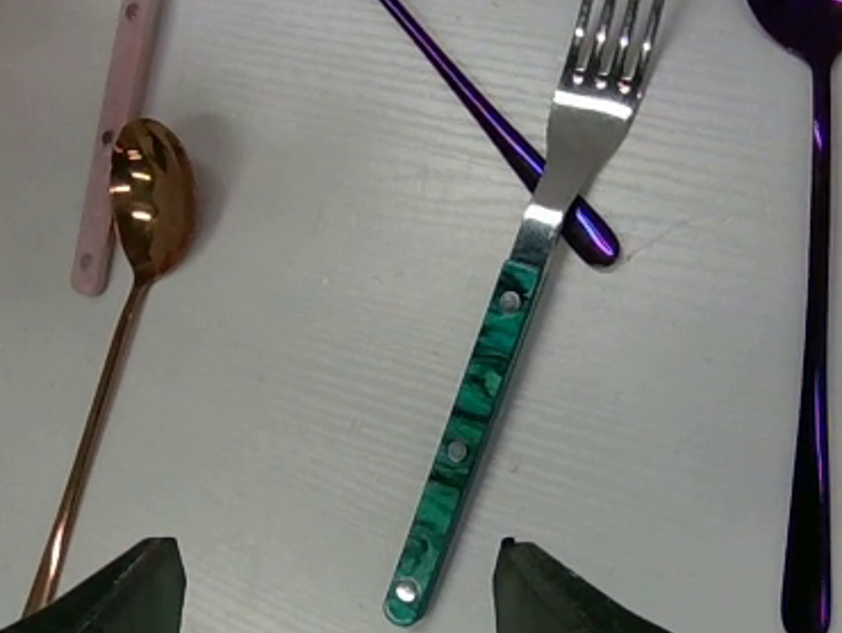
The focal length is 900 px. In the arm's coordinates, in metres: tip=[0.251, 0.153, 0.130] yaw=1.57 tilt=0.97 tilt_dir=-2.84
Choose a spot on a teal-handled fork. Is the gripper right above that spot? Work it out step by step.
Teal-handled fork: pixel (606, 67)
Spot straight below the gripper: (521, 523)
Offset right in the picture ≈ 0.029 m
Offset up in the picture ≈ 0.131 m
Picture right, in the arm's axes = (cos(yaw), sin(yaw)) = (cos(1.57), sin(1.57)) = (0.001, 1.000)
Picture up, in the arm's axes = (-sin(yaw), cos(yaw)) = (-1.000, 0.001)
Move = offset right * picture right + offset up * picture up = 0.029 * (0.001, 1.000) + 0.131 * (-1.000, 0.001) = (-0.131, 0.029) m
Target = tip + move = (0.251, 0.153) + (-0.131, 0.029) = (0.120, 0.182) m
Distance to move = sqrt((-0.131)^2 + 0.029^2) = 0.134 m
Lined up (within 0.02 m)? 0.134 >= 0.02, so no
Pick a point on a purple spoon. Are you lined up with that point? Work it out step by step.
Purple spoon: pixel (592, 244)
Spot straight below the gripper: (521, 523)
Offset right in the picture ≈ 0.023 m
Offset up in the picture ≈ 0.080 m
Picture right, in the arm's axes = (cos(yaw), sin(yaw)) = (cos(1.57), sin(1.57)) = (0.001, 1.000)
Picture up, in the arm's axes = (-sin(yaw), cos(yaw)) = (-1.000, 0.001)
Move = offset right * picture right + offset up * picture up = 0.023 * (0.001, 1.000) + 0.080 * (-1.000, 0.001) = (-0.080, 0.023) m
Target = tip + move = (0.251, 0.153) + (-0.080, 0.023) = (0.171, 0.176) m
Distance to move = sqrt((-0.080)^2 + 0.023^2) = 0.083 m
Lined up (within 0.02 m)? 0.083 >= 0.02, so no
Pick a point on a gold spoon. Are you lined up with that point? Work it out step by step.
Gold spoon: pixel (151, 176)
Spot straight below the gripper: (521, 523)
Offset right in the picture ≈ -0.115 m
Offset up in the picture ≈ 0.115 m
Picture right, in the arm's axes = (cos(yaw), sin(yaw)) = (cos(1.57), sin(1.57)) = (0.001, 1.000)
Picture up, in the arm's axes = (-sin(yaw), cos(yaw)) = (-1.000, 0.001)
Move = offset right * picture right + offset up * picture up = -0.115 * (0.001, 1.000) + 0.115 * (-1.000, 0.001) = (-0.115, -0.115) m
Target = tip + move = (0.251, 0.153) + (-0.115, -0.115) = (0.136, 0.038) m
Distance to move = sqrt((-0.115)^2 + (-0.115)^2) = 0.163 m
Lined up (within 0.02 m)? 0.163 >= 0.02, so no
